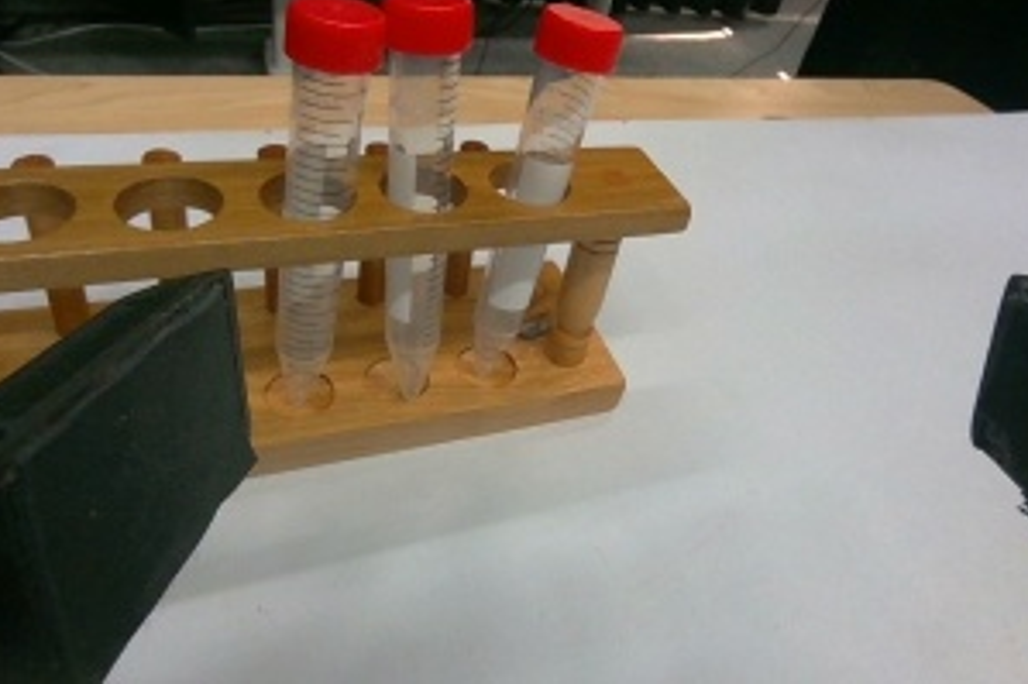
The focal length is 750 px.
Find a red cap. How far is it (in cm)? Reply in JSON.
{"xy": [335, 22], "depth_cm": 15.3}
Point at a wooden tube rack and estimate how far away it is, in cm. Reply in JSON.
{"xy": [101, 211], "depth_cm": 16.3}
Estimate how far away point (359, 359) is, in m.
0.240
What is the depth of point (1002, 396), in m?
0.081
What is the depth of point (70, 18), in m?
1.694
